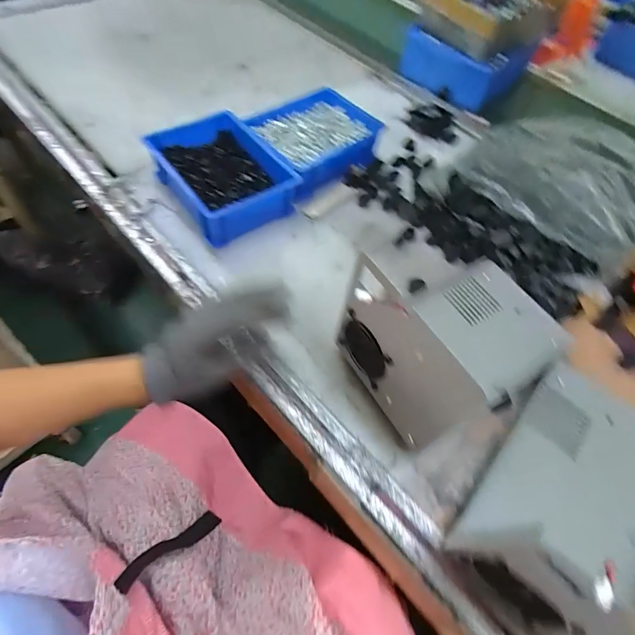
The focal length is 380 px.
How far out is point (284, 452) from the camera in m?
0.649

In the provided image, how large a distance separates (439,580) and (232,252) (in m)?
0.437

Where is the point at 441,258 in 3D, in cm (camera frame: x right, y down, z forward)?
(18.1, -8.6, 56.2)

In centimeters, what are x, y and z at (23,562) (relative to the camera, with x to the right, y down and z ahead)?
(-15.3, 12.7, 20.0)

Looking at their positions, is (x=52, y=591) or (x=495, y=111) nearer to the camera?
(x=52, y=591)

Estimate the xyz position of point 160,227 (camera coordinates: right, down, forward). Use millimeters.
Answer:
(-222, -127, 545)

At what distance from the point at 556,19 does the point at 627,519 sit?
0.888 meters

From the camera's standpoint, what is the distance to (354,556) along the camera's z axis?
0.417 metres

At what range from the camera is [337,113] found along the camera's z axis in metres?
0.658

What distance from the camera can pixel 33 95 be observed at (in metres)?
0.643

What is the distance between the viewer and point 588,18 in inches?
37.44

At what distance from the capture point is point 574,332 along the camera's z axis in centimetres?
52.6

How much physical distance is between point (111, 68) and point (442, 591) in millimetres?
1133

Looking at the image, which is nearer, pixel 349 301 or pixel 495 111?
pixel 349 301

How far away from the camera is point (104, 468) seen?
47.0 cm

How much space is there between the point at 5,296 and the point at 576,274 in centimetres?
144.1

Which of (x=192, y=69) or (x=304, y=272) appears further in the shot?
(x=192, y=69)

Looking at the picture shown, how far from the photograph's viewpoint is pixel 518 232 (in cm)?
55.7

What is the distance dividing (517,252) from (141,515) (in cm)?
58.3

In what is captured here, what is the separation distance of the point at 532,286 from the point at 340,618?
0.477 m

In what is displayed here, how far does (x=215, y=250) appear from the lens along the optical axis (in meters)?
0.528

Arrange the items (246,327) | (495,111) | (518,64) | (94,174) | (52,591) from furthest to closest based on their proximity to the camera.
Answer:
1. (495,111)
2. (518,64)
3. (94,174)
4. (246,327)
5. (52,591)

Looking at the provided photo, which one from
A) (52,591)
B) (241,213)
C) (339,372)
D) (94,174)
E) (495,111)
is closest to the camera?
(52,591)
